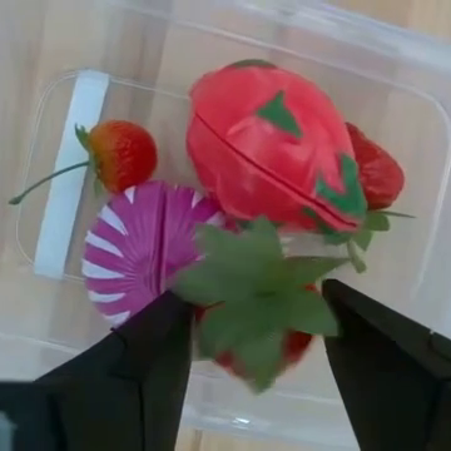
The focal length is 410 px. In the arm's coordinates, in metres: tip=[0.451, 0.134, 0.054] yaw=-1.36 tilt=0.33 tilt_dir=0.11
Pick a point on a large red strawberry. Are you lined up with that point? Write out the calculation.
Large red strawberry: pixel (272, 132)
Spot straight below the gripper: (255, 296)
Gap right in the image ≈ 0.004 m
Gap up in the image ≈ 0.043 m
Image right, in the arm's axes = (cos(yaw), sin(yaw)) = (cos(-1.36), sin(-1.36)) = (0.209, -0.978)
Image up, in the arm's axes = (-sin(yaw), cos(yaw)) = (0.978, 0.209)
Move = gap right * image right + gap up * image up = 0.004 * (0.209, -0.978) + 0.043 * (0.978, 0.209) = (0.043, 0.005) m
Goal = tip + move = (0.451, 0.134) + (0.043, 0.005) = (0.494, 0.139) m
Length of the move = sqrt(0.043^2 + 0.005^2) = 0.043 m
Lined up (within 0.02 m)? 0.043 >= 0.02, so no
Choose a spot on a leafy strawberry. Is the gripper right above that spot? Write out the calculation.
Leafy strawberry: pixel (246, 312)
Spot straight below the gripper: (255, 296)
Gap right in the image ≈ -0.004 m
Gap up in the image ≈ 0.000 m
Image right, in the arm's axes = (cos(yaw), sin(yaw)) = (cos(-1.36), sin(-1.36)) = (0.209, -0.978)
Image up, in the arm's axes = (-sin(yaw), cos(yaw)) = (0.978, 0.209)
Move = gap right * image right + gap up * image up = -0.004 * (0.209, -0.978) + 0.000 * (0.978, 0.209) = (-0.001, 0.004) m
Goal = tip + move = (0.451, 0.134) + (-0.001, 0.004) = (0.450, 0.138) m
Length of the move = sqrt((-0.001)^2 + 0.004^2) = 0.004 m
Lined up (within 0.02 m)? 0.004 < 0.02, so yes
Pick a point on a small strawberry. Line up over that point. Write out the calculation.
Small strawberry: pixel (119, 149)
Spot straight below the gripper: (255, 296)
Gap right in the image ≈ -0.042 m
Gap up in the image ≈ 0.044 m
Image right, in the arm's axes = (cos(yaw), sin(yaw)) = (cos(-1.36), sin(-1.36)) = (0.209, -0.978)
Image up, in the arm's axes = (-sin(yaw), cos(yaw)) = (0.978, 0.209)
Move = gap right * image right + gap up * image up = -0.042 * (0.209, -0.978) + 0.044 * (0.978, 0.209) = (0.034, 0.050) m
Goal = tip + move = (0.451, 0.134) + (0.034, 0.050) = (0.485, 0.184) m
Length of the move = sqrt(0.034^2 + 0.050^2) = 0.060 m
Lined up before the move (within 0.02 m)? 0.060 >= 0.02, so no
